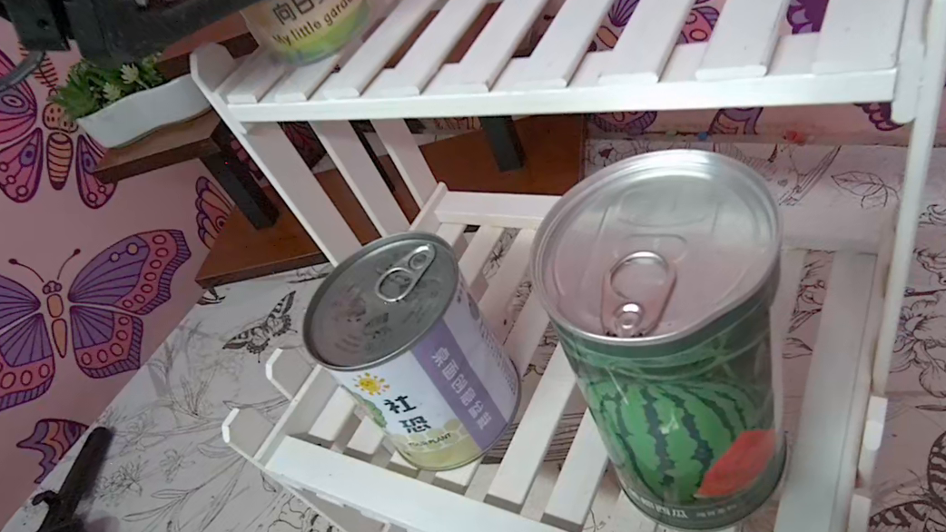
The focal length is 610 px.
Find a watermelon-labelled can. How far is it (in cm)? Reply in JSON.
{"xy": [658, 247], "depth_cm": 18.6}
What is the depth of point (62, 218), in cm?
65.7
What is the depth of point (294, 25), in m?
0.255
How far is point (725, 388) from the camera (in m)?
0.182
